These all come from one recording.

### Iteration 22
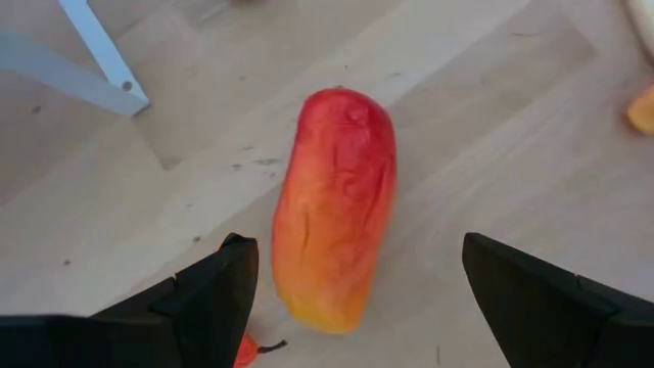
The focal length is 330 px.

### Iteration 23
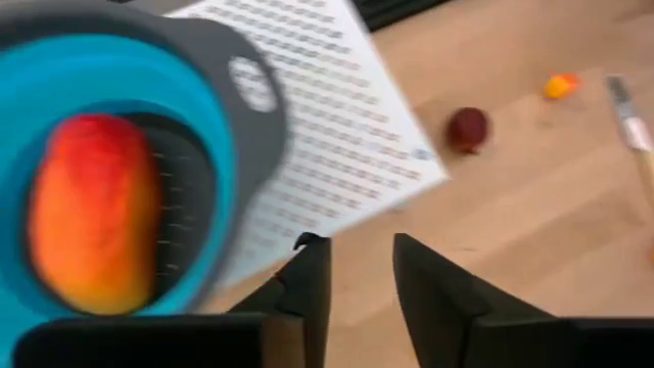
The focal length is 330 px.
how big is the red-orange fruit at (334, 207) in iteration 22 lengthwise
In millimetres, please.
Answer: 111 mm
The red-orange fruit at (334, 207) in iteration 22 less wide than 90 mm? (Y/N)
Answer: Y
